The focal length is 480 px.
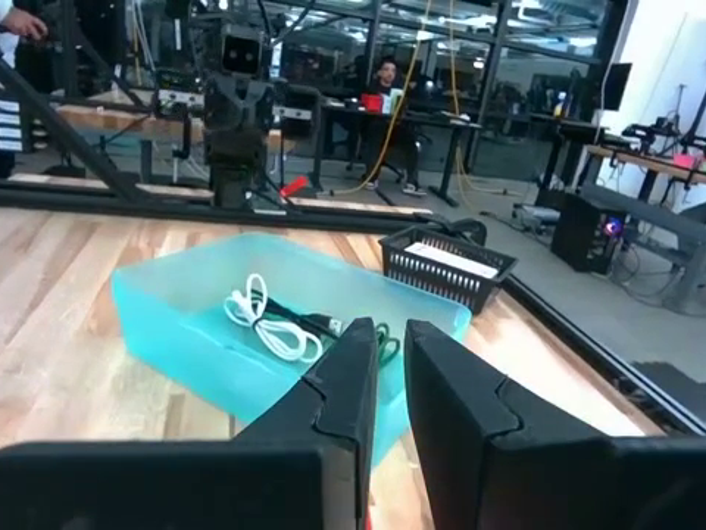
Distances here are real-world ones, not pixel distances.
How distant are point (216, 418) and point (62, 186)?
1.817 ft

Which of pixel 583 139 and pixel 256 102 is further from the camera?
pixel 583 139

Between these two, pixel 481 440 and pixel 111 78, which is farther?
pixel 111 78

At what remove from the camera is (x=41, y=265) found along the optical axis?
519mm

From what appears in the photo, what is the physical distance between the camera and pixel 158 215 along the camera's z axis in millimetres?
710

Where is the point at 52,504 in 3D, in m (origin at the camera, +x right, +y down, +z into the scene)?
(-0.023, 0.018, 0.037)

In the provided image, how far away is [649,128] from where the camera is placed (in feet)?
11.369

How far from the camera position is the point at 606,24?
4526 mm

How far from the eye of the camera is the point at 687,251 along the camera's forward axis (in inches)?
119.61

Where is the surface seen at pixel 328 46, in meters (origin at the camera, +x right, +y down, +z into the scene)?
(-0.216, -1.944, 4.242)

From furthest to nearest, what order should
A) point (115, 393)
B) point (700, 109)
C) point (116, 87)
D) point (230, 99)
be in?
1. point (700, 109)
2. point (116, 87)
3. point (230, 99)
4. point (115, 393)

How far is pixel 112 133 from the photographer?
1.573 meters

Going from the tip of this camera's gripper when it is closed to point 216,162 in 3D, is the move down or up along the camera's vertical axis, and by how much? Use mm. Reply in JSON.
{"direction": "up", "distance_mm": 170}

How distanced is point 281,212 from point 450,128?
409.4 cm

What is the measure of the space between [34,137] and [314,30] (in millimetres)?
3126

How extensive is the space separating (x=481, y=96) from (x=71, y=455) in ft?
16.561

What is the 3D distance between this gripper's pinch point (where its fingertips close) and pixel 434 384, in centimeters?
2.9

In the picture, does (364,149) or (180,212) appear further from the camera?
(364,149)

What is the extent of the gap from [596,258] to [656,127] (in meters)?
1.100

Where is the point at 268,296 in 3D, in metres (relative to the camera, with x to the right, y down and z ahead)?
(-0.094, 0.035, 0.533)

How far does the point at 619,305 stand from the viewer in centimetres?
290.7

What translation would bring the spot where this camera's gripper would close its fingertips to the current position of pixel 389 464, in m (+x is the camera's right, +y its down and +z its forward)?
(0.014, 0.119, 0.220)

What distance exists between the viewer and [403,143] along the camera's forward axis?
4429 mm

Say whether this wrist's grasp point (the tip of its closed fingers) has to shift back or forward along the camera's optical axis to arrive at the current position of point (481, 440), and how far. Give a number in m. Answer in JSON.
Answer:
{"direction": "back", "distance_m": 0.048}

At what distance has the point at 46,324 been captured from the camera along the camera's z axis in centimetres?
41.8

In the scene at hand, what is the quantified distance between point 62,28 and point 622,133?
3.613 metres

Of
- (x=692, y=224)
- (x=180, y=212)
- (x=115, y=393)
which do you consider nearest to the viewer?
(x=115, y=393)
